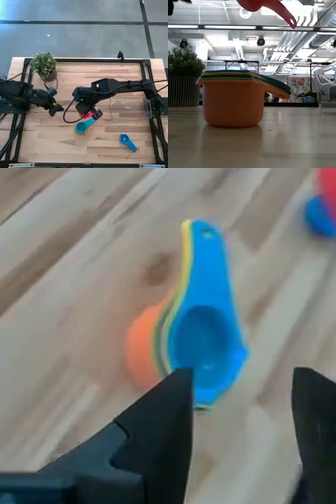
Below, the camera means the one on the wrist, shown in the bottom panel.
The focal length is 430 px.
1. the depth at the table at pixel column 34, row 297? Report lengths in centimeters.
It's about 31.8 cm away.
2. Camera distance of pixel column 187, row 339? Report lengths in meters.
It's roughly 0.315 m from the lens.
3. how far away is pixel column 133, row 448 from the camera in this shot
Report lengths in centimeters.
Looks like 6.6 cm.
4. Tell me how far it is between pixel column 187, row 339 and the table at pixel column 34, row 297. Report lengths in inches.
4.5 in
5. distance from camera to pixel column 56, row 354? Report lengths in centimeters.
It's 32.3 cm away.
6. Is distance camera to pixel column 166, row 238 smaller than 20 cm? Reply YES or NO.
NO.
